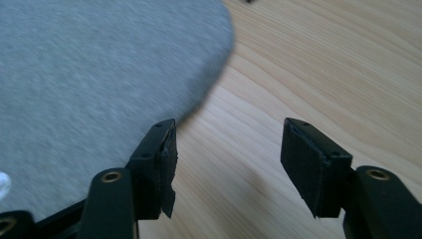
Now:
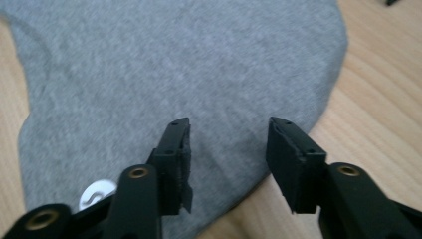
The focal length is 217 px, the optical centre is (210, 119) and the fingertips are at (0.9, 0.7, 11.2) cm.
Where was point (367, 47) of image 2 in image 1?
[251, 47]
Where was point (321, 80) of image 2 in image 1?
[196, 76]
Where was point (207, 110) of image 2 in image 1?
[103, 110]
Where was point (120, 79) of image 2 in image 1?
[32, 90]
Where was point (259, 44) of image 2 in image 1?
[154, 53]
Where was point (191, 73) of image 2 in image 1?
[95, 81]
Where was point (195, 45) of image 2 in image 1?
[102, 59]
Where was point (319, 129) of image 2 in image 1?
[200, 122]
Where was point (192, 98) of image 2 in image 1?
[91, 102]
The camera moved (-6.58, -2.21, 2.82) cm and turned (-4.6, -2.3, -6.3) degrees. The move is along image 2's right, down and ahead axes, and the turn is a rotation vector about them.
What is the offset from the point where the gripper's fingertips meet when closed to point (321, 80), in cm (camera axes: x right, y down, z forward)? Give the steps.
In image 1: (196, 76)
Lens distortion: small
Without the rotation = (196, 76) rotated by (4.6, 2.3, 6.3) degrees = (210, 57)
Disparity in x = 210 - 321 = -111 px
Pixels from centre = 210 - 210 = 0 px
Depth = (focal length · move right - pixels from centre · move ahead) / disparity = (217 · (-6.58) - 0 · 2.82) / (-111) = (-1427.86 - 0) / (-111) = -1427.86 / (-111) = 12.9 cm
Right of the camera = (x - centre x) · depth / focal length = (321 - 210) · 12.9 / 217 = 6.6 cm
Down from the camera = (y - centre y) · depth / focal length = (80 - 119) · 12.9 / 217 = -2.3 cm
From the fingertips = (right, down, depth) - fingertips = (6.6, -2.3, 12.9) - (0.9, 0.7, 11.2) = (5.7, -3.0, 1.7) cm
Is that point where the fingertips would close? no
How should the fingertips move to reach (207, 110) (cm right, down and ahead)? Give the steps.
In image 1: (103, 110)
Lens distortion: small
Without the rotation = (103, 110) rotated by (4.6, 2.3, 6.3) degrees = (115, 82)
Disparity in x = 115 - 207 = -92 px
Pixels from centre = 115 - 210 = -95 px
Depth = (focal length · move right - pixels from centre · move ahead) / disparity = (217 · (-6.58) - (-95) · 2.82) / (-92) = (-1427.86 - (-267.9)) / (-92) = -1159.96 / (-92) = 12.6 cm
Right of the camera = (x - centre x) · depth / focal length = (207 - 210) · 12.6 / 217 = -0.2 cm
Down from the camera = (y - centre y) · depth / focal length = (110 - 119) · 12.6 / 217 = -0.5 cm
From the fingertips = (right, down, depth) - fingertips = (-0.2, -0.5, 12.6) - (0.9, 0.7, 11.2) = (-1.1, -1.2, 1.4) cm
Is that point where the fingertips would close? no
